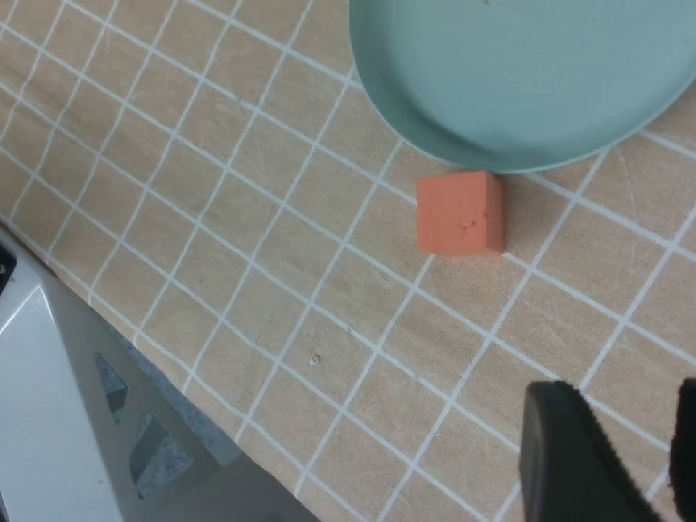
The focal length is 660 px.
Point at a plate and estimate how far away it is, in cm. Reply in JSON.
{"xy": [512, 84], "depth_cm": 33.5}
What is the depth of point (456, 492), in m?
0.333
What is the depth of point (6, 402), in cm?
48.7
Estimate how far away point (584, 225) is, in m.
0.317
